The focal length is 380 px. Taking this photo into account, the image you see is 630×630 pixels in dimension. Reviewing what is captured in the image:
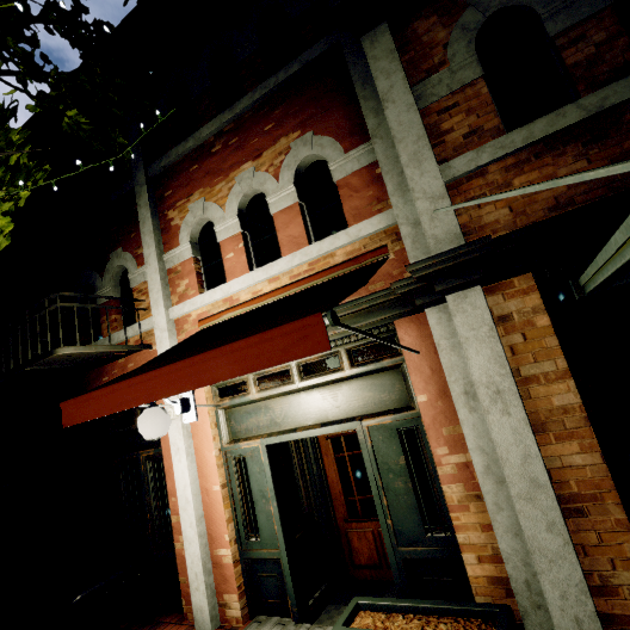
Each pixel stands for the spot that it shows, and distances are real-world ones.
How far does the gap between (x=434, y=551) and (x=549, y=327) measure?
100 inches

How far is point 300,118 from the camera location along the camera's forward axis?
16.0 feet

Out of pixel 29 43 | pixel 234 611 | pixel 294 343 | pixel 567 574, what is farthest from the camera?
pixel 234 611

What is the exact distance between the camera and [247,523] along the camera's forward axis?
17.4ft

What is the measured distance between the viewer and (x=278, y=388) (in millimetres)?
5015

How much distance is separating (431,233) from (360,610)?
3.65 m

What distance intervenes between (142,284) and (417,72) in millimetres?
5057

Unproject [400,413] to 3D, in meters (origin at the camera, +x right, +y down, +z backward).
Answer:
(0.92, 1.06, -4.22)

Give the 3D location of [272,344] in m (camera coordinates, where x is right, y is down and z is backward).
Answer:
(-0.28, 0.19, -2.53)

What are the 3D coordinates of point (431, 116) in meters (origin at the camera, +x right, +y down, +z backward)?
(1.12, -1.92, -3.59)

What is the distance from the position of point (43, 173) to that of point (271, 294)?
10.3ft

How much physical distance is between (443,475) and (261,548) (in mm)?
2701

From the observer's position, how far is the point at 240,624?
499cm

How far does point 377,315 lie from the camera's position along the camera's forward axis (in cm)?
419

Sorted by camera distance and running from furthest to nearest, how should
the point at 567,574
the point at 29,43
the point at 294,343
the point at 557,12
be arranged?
the point at 29,43, the point at 557,12, the point at 567,574, the point at 294,343

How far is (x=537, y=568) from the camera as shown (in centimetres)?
293

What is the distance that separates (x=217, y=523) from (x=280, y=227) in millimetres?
4031

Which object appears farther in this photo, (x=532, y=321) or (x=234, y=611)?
(x=234, y=611)

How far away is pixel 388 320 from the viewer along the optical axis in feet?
13.7

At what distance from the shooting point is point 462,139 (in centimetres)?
344

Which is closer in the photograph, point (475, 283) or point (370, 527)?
point (475, 283)

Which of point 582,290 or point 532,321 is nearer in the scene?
point 582,290

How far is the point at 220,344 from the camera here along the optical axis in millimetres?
3113
